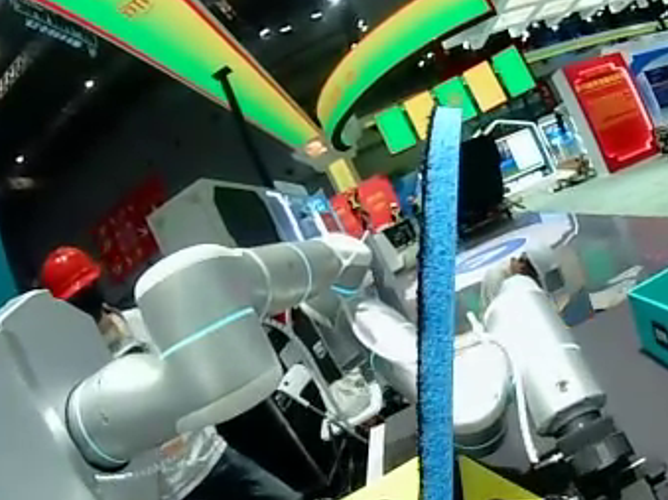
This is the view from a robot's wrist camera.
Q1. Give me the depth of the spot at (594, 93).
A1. Relative to the camera, the spot at (594, 93) sits at a depth of 6662mm.

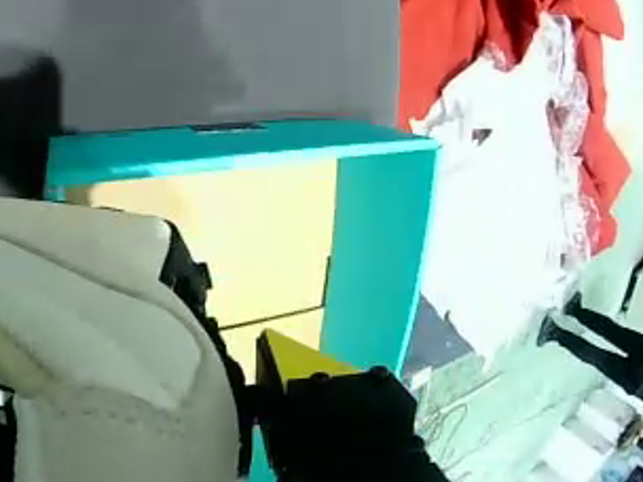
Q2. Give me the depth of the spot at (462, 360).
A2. Relative to the camera, the spot at (462, 360) sits at a depth of 2336mm.

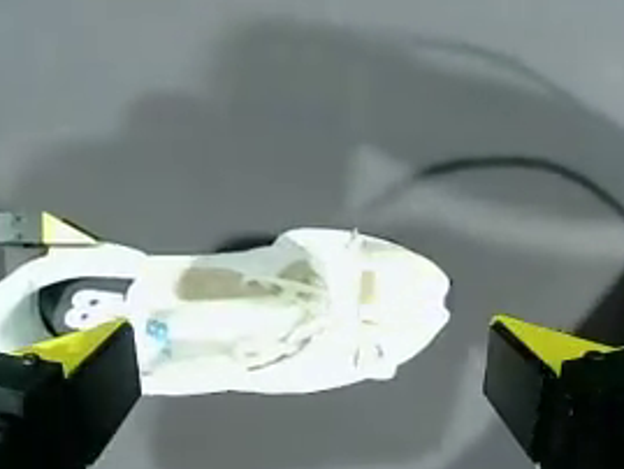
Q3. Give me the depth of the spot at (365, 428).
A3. Relative to the camera, the spot at (365, 428) sits at a depth of 364mm.

